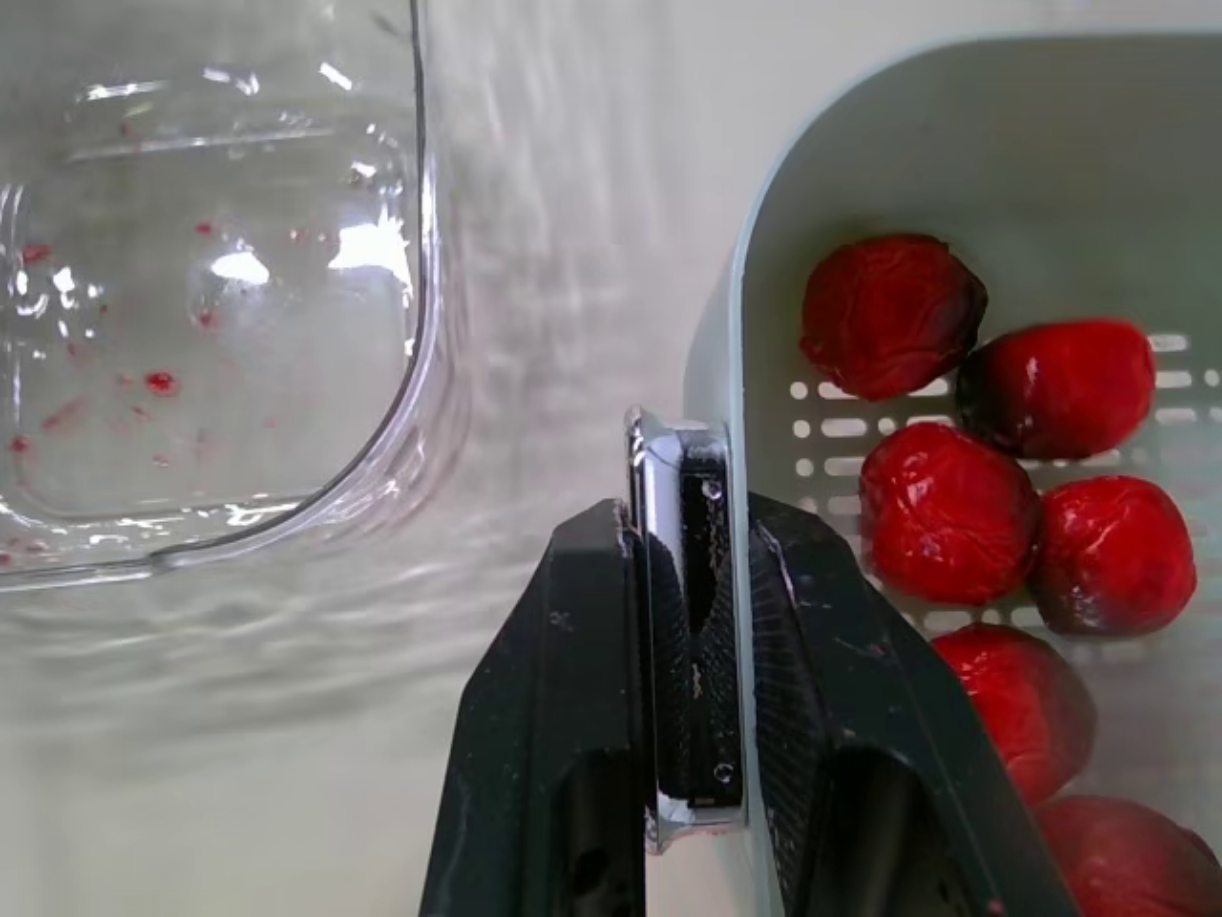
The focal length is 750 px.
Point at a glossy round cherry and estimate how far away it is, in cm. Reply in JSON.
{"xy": [892, 306], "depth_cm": 12.3}
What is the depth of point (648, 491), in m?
0.079
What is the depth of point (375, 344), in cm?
19.1
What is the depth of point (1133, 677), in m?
0.140
